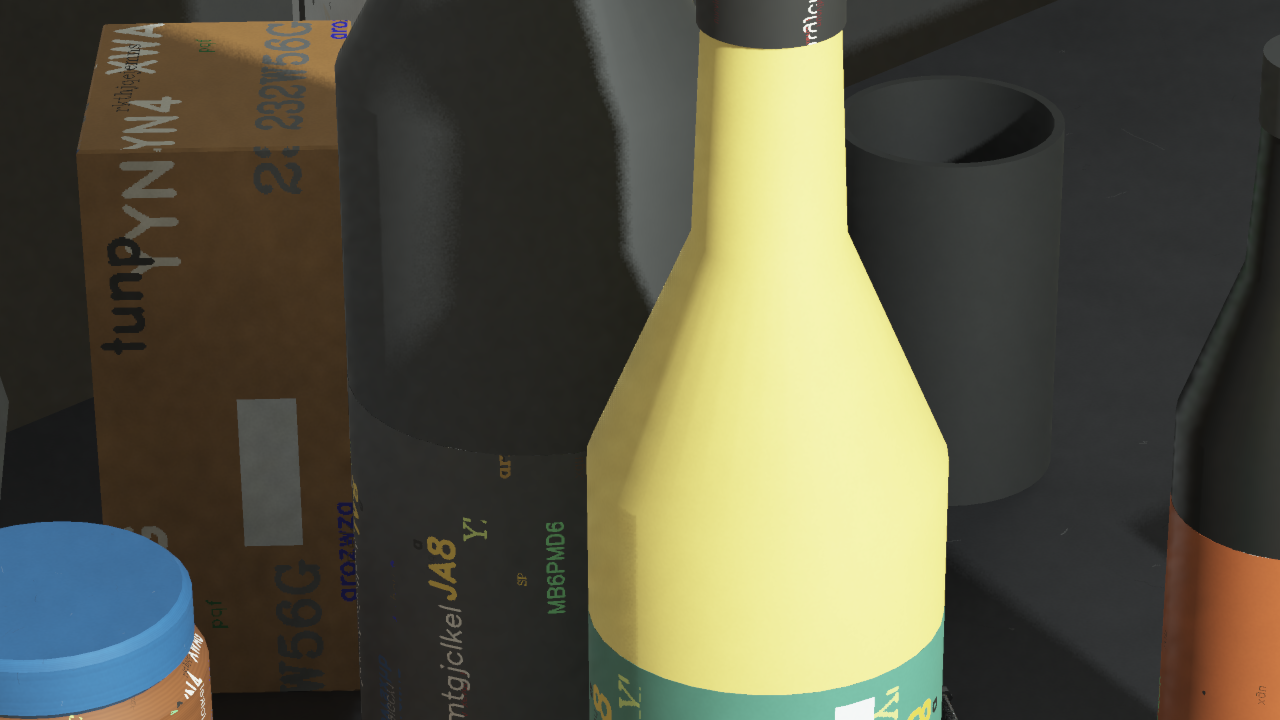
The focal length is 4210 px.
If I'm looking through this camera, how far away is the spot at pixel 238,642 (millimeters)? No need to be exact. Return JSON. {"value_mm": 1147}
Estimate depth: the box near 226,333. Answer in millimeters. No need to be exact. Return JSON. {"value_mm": 1104}
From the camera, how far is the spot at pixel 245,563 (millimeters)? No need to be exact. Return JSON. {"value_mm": 1136}
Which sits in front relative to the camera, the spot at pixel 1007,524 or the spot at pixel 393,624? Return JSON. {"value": "spot at pixel 393,624"}
